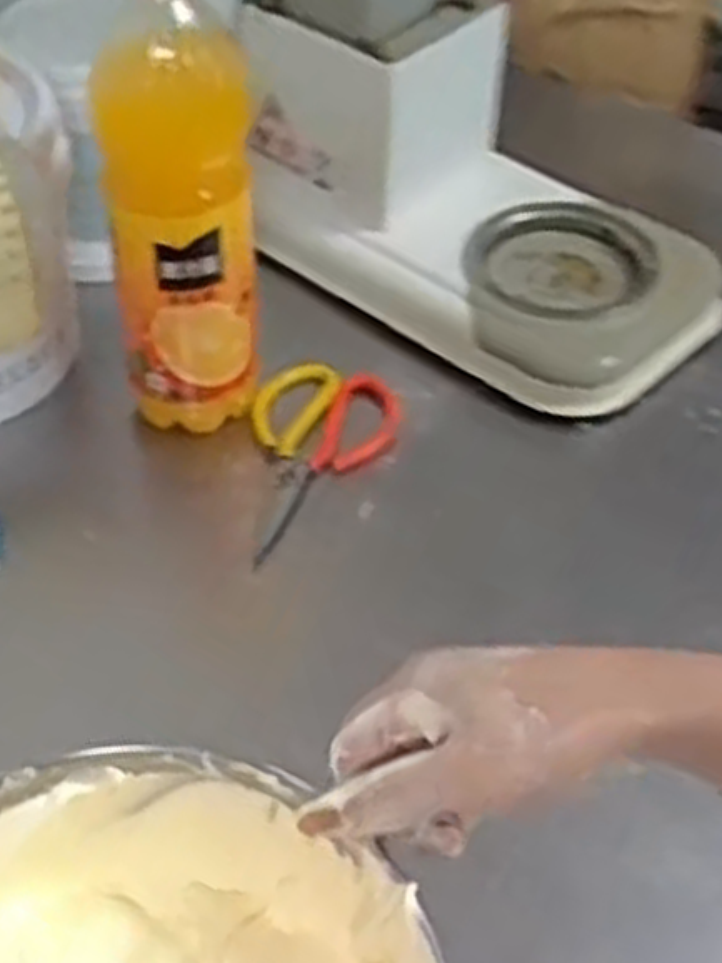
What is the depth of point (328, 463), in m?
0.917
